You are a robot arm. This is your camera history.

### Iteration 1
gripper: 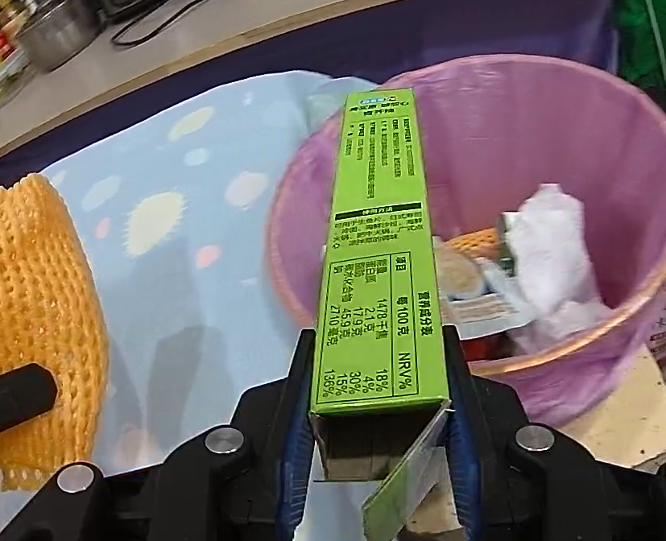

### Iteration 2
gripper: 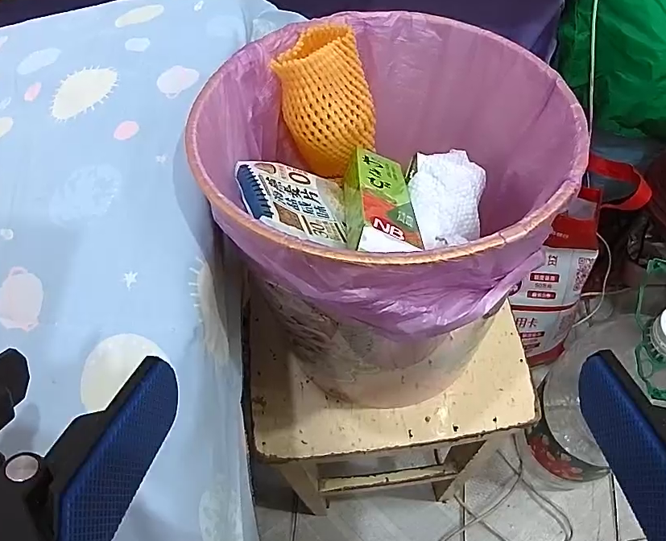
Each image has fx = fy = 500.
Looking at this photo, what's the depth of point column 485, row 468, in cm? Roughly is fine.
Around 86 cm.
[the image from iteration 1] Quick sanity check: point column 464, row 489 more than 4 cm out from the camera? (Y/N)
Y.
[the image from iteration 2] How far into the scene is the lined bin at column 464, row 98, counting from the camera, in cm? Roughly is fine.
Around 37 cm.
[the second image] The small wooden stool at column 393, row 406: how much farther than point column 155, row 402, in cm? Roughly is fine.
Around 34 cm.
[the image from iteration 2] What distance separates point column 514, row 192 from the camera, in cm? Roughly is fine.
Around 35 cm.
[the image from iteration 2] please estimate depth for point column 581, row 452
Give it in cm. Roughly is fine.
Around 67 cm.
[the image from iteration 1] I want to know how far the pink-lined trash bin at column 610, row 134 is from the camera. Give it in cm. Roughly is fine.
Around 28 cm.
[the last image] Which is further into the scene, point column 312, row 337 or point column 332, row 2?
Point column 332, row 2.
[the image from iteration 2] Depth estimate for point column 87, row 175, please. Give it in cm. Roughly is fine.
Around 30 cm.
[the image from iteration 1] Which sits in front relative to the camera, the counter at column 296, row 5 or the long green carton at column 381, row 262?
The long green carton.
